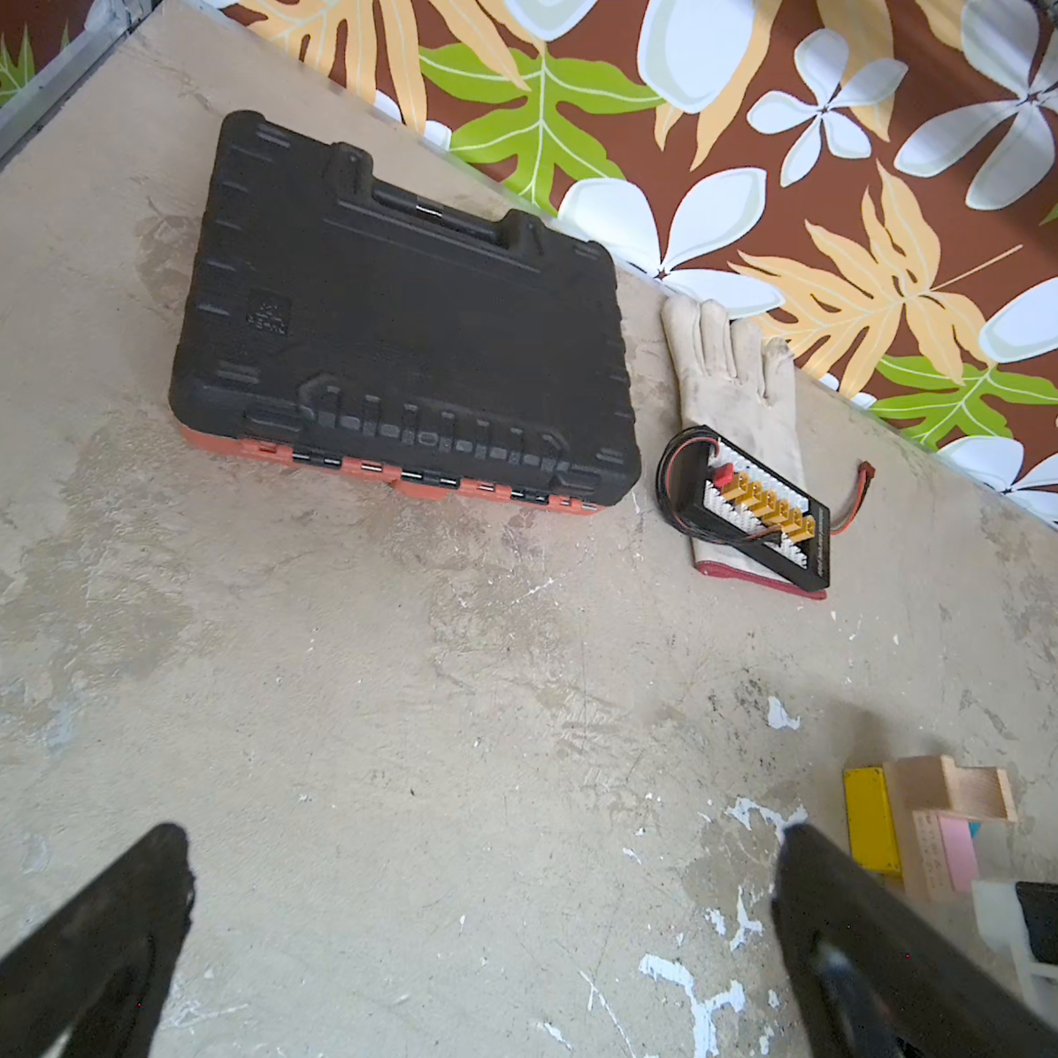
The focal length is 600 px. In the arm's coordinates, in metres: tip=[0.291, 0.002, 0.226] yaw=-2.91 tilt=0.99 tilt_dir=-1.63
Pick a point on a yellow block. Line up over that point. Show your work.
Yellow block: pixel (867, 783)
Going straight down, the gripper lands at: (286, 852)
Gap right in the image ≈ 0.374 m
Gap up in the image ≈ 0.035 m
Image right, in the arm's axes = (cos(yaw), sin(yaw)) = (cos(-2.91), sin(-2.91)) = (-0.973, -0.230)
Image up, in the arm's axes = (-sin(yaw), cos(yaw)) = (0.230, -0.973)
Move = gap right × image right + gap up × image up = 0.374 × (-0.973, -0.230) + 0.035 × (0.230, -0.973) = (-0.356, -0.120) m
Target = tip + move = (0.291, 0.002) + (-0.356, -0.120) = (-0.065, -0.118) m
Distance to move = √((-0.356)² + (-0.120)²) = 0.376 m
Already lined up (within 0.02 m)? 0.376 ≥ 0.02, so no
